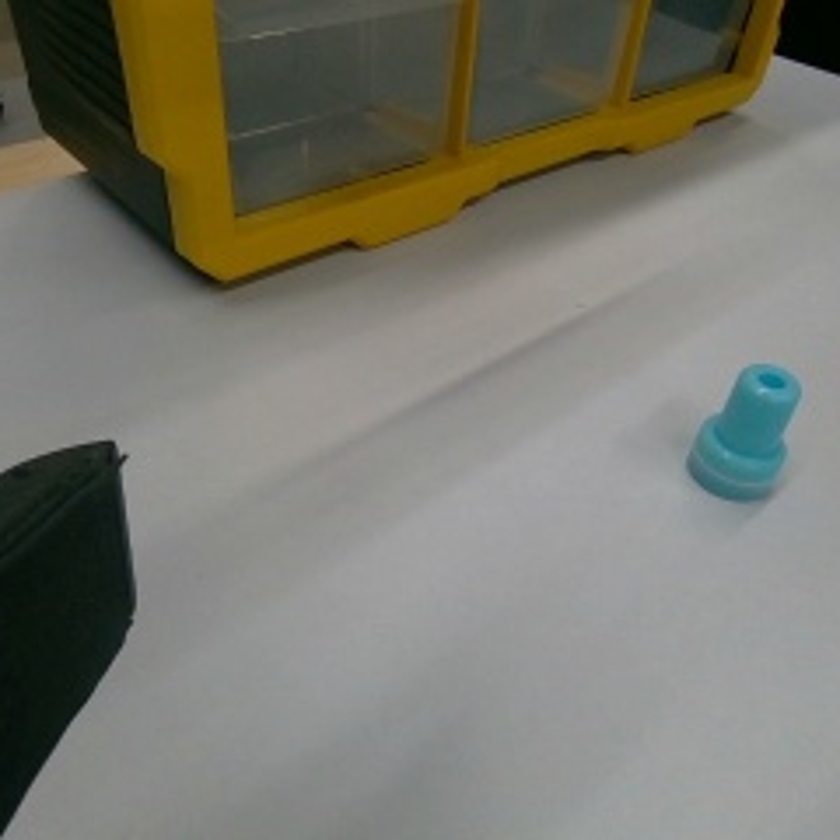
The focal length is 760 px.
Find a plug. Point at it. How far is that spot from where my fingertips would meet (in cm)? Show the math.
Where the fingertips would meet: at (485, 463), depth ~ 11.2 cm
Plug: at (743, 435), depth ~ 21.9 cm
Ahead = object depth - fingertip depth = 21.9 - 11.2 = 10.7 cm
Right of the fingertips ~ 8.5 cm
Down from the fingertips ~ -0.2 cm
Straight-line distance = sqrt(ahead**2 + right**2 + down**2) = sqrt(10.7**2 + 8.5**2 + (-0.2)**2) = 13.7 cm
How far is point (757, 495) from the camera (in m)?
0.226
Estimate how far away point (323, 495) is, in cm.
21.7
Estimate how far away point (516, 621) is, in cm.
18.9
